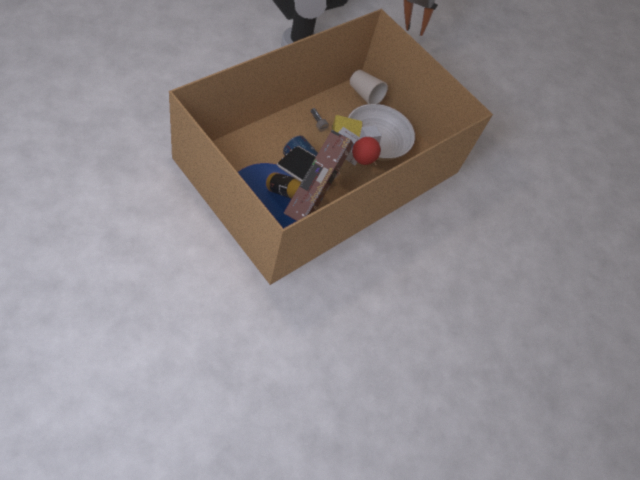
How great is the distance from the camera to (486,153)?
1.611 m

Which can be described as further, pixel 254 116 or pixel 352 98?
pixel 352 98

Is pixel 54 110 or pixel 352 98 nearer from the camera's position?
pixel 54 110

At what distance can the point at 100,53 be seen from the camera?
5.086 feet

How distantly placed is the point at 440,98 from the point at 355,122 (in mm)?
219

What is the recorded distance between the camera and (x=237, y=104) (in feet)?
4.642

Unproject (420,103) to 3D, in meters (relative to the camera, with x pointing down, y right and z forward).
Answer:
(-0.350, 0.258, 1.540)

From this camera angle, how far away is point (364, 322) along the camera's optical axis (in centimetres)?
128.6

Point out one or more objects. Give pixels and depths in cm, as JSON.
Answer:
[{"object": "cup", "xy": [368, 87], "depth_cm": 152.9}, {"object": "bowl", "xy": [389, 127], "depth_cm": 157.6}]

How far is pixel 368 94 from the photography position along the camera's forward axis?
1.529 meters

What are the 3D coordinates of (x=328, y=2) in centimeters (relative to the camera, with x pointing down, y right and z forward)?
(-71.4, 2.6, 180.3)

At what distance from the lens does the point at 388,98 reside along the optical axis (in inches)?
64.23

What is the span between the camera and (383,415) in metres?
1.188

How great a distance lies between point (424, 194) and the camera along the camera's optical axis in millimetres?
1499

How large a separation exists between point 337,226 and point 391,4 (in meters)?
0.940

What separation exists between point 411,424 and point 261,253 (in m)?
0.457

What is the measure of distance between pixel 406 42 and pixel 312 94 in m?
0.279

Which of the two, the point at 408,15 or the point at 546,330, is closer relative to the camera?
the point at 546,330
